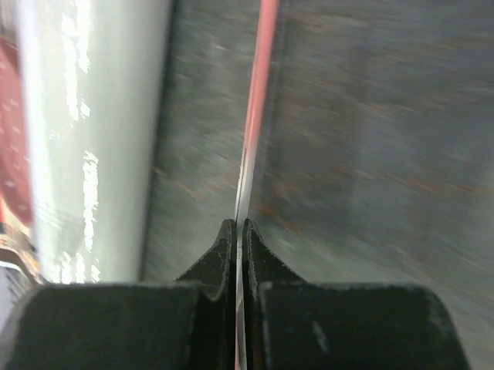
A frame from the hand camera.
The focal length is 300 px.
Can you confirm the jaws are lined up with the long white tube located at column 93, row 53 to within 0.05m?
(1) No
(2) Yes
(1)

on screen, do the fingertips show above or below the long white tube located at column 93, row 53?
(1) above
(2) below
(2)

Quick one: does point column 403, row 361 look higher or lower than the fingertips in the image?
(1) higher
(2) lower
(2)

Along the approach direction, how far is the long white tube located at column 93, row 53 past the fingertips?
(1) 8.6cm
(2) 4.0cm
(1)

